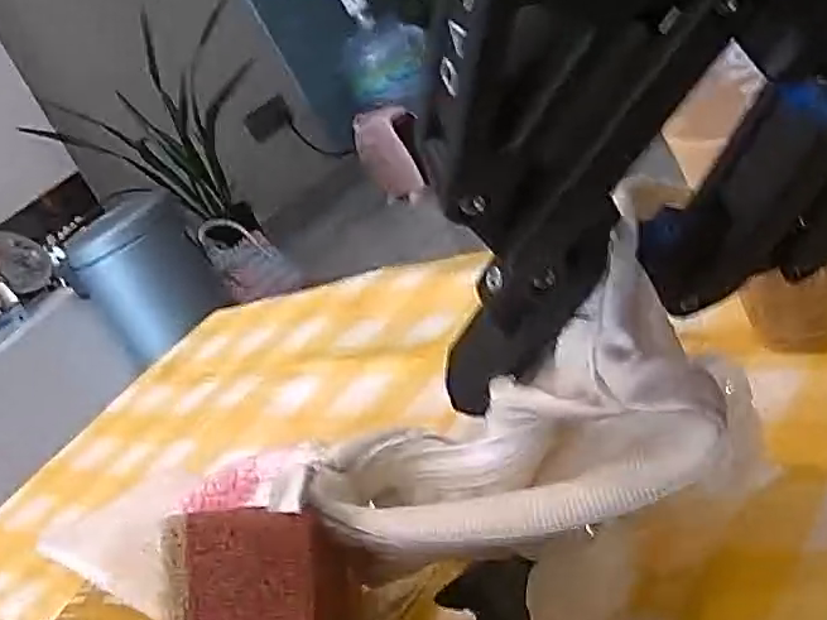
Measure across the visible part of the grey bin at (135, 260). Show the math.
Actual size ≈ 21.0 cm
Opposite edges: (100, 308), (190, 238)
Apparent size = √((190 − 100)² + (308 − 238)²) = 114 px
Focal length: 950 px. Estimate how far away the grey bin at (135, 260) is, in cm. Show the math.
Distance = focal length × actual size / apparent size = 950 × 21.0 / 114 = 175.0 cm
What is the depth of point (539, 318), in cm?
17.8
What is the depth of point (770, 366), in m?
0.32
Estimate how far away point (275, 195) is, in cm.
247.0
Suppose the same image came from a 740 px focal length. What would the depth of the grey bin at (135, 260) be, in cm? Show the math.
Distance = focal length × actual size / apparent size = 740 × 21.0 / 114 = 136.3 cm
